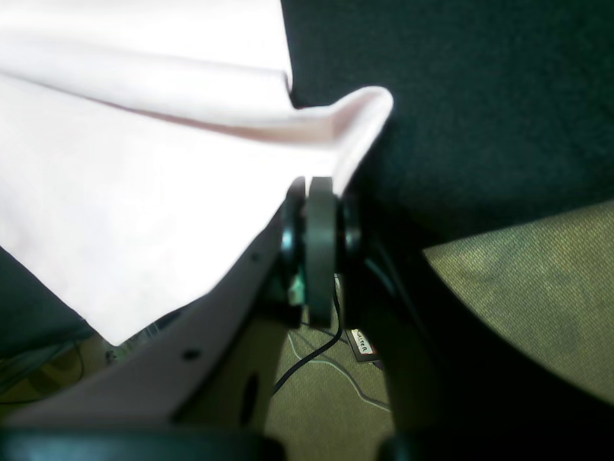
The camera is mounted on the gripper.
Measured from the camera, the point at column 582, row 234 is 71.3 cm away.
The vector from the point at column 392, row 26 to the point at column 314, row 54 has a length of 2.5 cm.
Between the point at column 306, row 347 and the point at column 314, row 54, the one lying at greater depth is the point at column 306, row 347.
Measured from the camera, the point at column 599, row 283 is 72.6 cm away.
